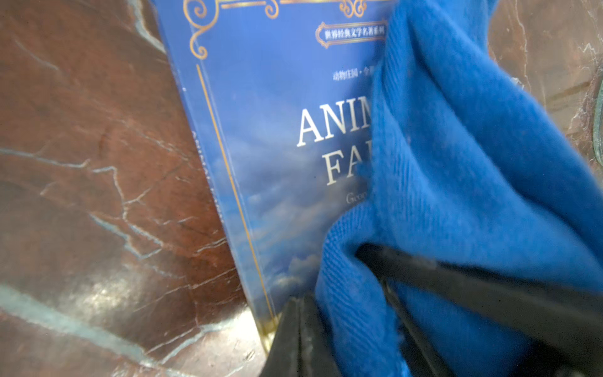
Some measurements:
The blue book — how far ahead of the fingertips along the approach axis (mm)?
31 millimetres.
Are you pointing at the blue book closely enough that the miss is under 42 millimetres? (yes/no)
No.
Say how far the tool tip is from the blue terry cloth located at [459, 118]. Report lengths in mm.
99 millimetres.
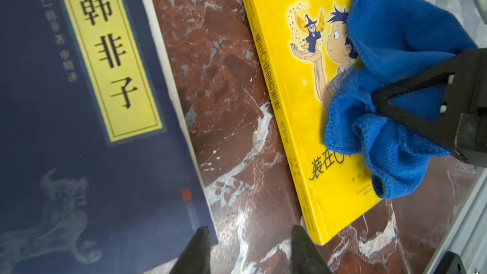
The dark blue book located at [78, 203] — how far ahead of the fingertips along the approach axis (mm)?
26 millimetres.
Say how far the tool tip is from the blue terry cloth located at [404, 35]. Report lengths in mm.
239 millimetres.
